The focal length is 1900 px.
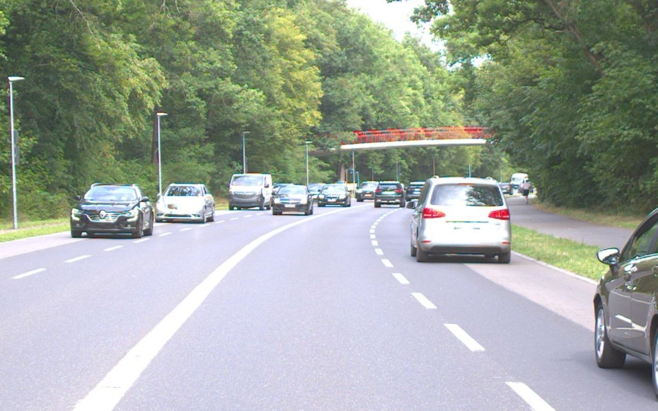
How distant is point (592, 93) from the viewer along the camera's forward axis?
256 feet

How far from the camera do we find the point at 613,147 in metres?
72.4

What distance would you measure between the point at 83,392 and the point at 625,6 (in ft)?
197

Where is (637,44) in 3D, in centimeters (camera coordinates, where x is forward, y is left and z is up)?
(7666, -1241, 645)

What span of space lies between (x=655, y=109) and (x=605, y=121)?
2.49 m

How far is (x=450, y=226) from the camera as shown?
3622cm

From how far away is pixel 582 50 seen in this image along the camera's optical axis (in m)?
79.2

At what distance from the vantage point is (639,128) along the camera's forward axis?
63.7 meters

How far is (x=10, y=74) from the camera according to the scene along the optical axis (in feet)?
244

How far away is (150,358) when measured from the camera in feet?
52.5

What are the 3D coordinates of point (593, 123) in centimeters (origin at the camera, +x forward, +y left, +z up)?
(7565, -1052, 326)

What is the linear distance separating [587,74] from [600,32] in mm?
7135

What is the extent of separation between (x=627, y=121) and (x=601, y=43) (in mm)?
8320

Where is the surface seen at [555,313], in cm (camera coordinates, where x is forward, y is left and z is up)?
(2251, -269, -127)

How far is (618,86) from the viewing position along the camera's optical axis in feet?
213

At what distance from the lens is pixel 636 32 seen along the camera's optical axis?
7654 cm
